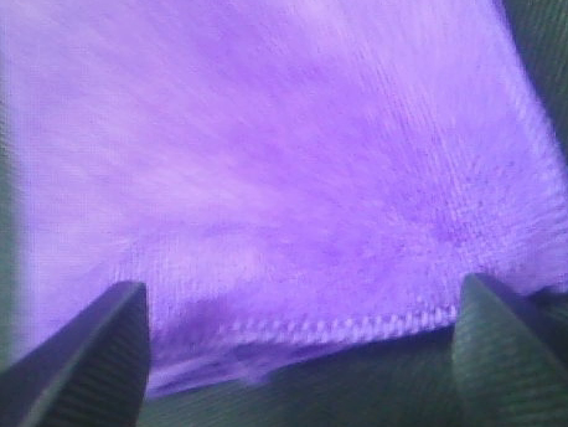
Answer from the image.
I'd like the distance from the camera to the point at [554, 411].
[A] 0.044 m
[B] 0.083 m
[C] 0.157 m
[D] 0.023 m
B

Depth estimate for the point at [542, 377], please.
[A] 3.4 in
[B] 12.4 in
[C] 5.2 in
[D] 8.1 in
A

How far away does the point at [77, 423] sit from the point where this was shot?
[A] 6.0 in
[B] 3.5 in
B

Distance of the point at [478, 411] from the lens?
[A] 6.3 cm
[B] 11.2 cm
B

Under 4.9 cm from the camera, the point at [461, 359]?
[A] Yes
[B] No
B

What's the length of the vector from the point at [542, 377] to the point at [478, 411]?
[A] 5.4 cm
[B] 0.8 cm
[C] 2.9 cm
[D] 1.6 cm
C

